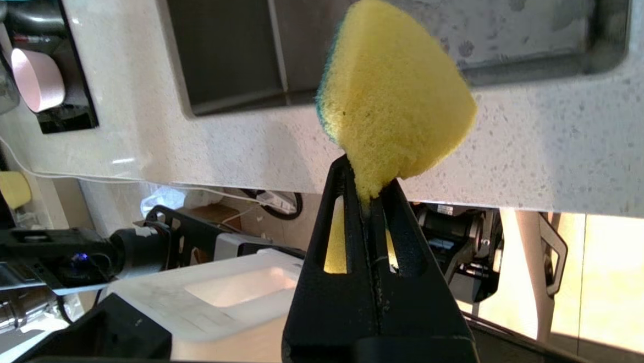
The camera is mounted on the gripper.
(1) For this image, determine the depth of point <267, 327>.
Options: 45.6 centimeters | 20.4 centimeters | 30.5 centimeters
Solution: 30.5 centimeters
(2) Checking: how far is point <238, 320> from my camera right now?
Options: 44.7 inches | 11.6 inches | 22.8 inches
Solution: 11.6 inches
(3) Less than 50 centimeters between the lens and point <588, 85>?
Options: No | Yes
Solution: Yes
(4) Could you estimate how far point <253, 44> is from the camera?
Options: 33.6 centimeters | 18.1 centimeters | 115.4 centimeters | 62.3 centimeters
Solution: 62.3 centimeters
